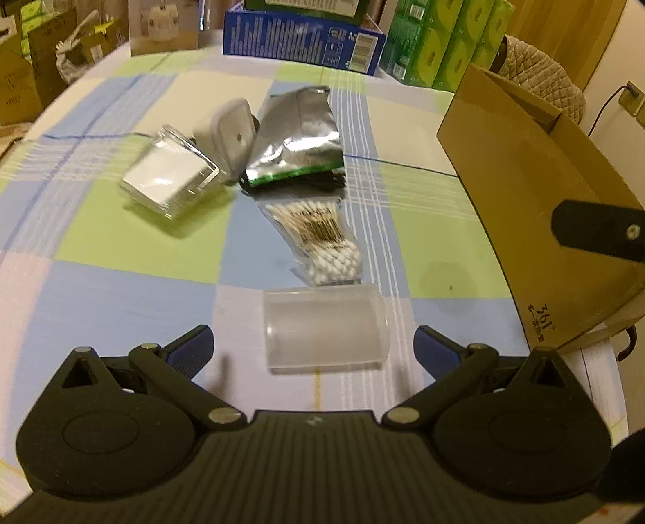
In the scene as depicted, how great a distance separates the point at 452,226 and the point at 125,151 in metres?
0.36

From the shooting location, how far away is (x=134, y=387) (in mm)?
80

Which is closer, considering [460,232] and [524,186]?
[524,186]

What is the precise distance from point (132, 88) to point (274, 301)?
0.40 metres

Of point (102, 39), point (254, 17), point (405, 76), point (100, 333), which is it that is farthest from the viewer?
point (102, 39)

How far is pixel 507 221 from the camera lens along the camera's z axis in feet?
0.88

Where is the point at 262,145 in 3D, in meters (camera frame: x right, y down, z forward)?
(-0.053, -0.103, 0.256)

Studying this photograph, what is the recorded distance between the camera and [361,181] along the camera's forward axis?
305 millimetres

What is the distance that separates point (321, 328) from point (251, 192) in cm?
13.8

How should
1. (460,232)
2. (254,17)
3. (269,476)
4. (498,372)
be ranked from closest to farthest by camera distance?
(269,476) → (498,372) → (460,232) → (254,17)

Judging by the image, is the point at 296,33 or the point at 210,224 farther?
the point at 296,33

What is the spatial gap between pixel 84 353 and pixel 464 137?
412 mm

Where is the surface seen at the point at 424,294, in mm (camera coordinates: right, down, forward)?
(84, 26, 240)

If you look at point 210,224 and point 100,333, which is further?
point 210,224

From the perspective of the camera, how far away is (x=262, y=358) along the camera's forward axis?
0.603 ft

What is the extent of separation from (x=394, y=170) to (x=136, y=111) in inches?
12.99

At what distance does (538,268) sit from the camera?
224mm

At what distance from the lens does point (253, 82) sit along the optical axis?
1.264 ft

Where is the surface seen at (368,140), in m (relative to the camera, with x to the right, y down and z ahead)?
(0.058, -0.149, 0.353)

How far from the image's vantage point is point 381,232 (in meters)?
0.27

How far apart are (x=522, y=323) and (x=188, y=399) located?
0.28m

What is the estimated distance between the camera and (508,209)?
26.5 cm

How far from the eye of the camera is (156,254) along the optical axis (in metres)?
0.21
